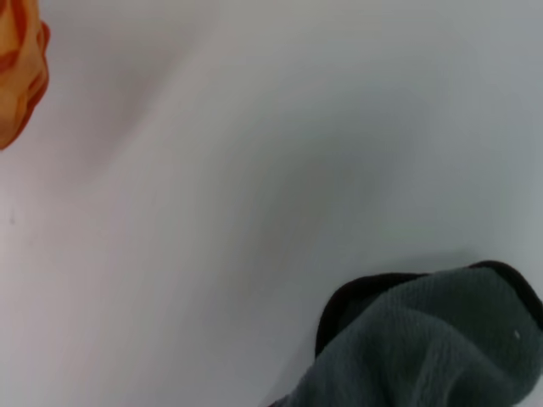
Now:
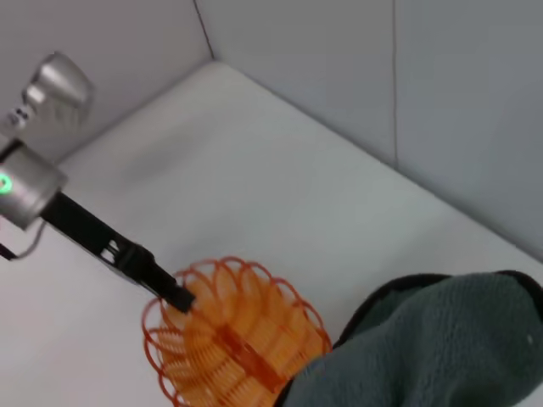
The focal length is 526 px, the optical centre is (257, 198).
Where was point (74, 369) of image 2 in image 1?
out of view
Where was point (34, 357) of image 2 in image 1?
out of view
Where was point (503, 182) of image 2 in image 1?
out of view
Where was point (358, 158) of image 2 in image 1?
out of view
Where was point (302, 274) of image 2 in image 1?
out of view
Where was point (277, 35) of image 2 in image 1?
out of view
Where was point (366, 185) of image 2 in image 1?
out of view
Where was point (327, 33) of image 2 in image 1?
out of view
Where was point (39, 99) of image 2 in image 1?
out of view
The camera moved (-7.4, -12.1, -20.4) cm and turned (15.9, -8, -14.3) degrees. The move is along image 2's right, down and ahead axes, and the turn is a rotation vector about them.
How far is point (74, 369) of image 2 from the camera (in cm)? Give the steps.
In image 1: out of view, so can't triangulate
Estimated depth ≈ 51.7 cm
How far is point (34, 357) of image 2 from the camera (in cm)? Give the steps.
In image 1: out of view, so can't triangulate
Estimated depth ≈ 53.3 cm
